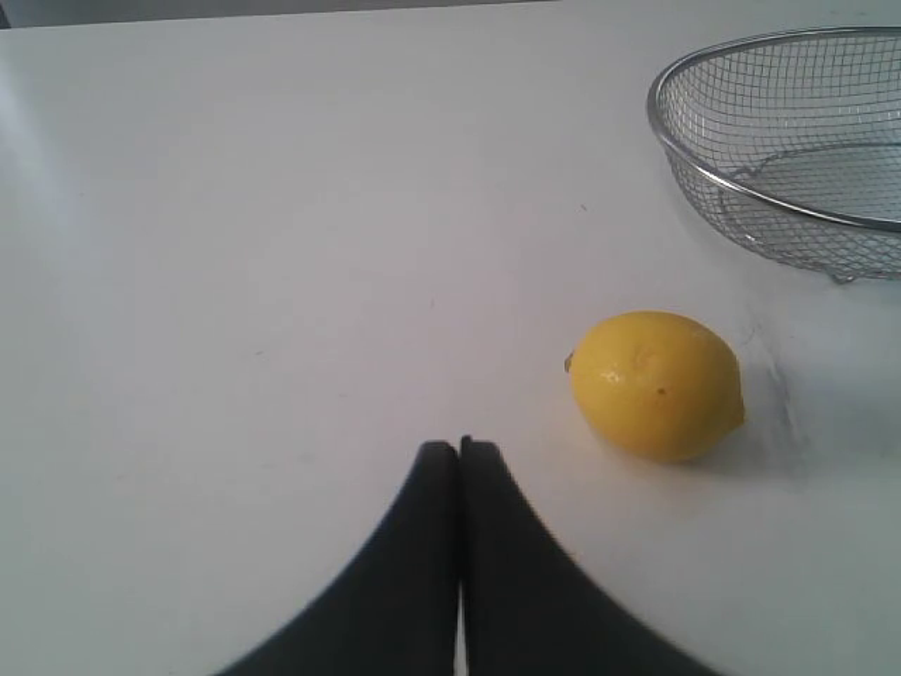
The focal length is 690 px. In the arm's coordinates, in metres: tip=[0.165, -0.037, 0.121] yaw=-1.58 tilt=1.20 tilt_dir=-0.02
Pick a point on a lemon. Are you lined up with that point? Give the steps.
Lemon: pixel (656, 383)
Where the gripper would land if lowered vertically: below the image
Gap right in the image ≈ 0.070 m
Gap up in the image ≈ 0.091 m
Image right, in the arm's axes = (cos(yaw), sin(yaw)) = (cos(-1.58), sin(-1.58)) = (-0.009, -1.000)
Image up, in the arm's axes = (-sin(yaw), cos(yaw)) = (1.000, -0.009)
Move = gap right × image right + gap up × image up = 0.070 × (-0.009, -1.000) + 0.091 × (1.000, -0.009) = (0.090, -0.071) m
New position = tip + move = (0.165, -0.037) + (0.090, -0.071) = (0.255, -0.108) m
Length of the move = √(0.090² + (-0.071)²) = 0.115 m
Lined up (within 0.02 m)? 0.115 ≥ 0.02, so no
